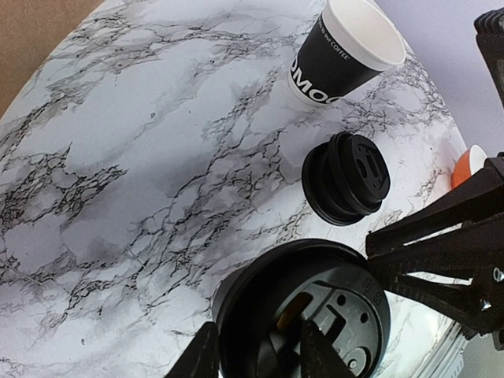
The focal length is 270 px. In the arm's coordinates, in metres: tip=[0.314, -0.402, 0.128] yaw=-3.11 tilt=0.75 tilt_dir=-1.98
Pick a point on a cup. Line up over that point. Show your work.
Cup: pixel (354, 43)
Where the gripper would land: (259, 332)
Offset right in the image ≈ 0.088 m
Offset up in the image ≈ 0.185 m
Image right, in the arm's axes = (cos(yaw), sin(yaw)) = (cos(-3.11), sin(-3.11)) = (-1.000, -0.032)
Image up, in the arm's axes = (-sin(yaw), cos(yaw)) = (0.032, -1.000)
Move = offset right × image right + offset up × image up = 0.088 × (-1.000, -0.032) + 0.185 × (0.032, -1.000) = (-0.082, -0.188) m
Target = tip + move = (0.314, -0.402) + (-0.082, -0.188) = (0.232, -0.590) m
Distance to move = √((-0.082)² + (-0.188)²) = 0.205 m
Lined up before moving (within 0.02 m)? 0.205 ≥ 0.02, so no
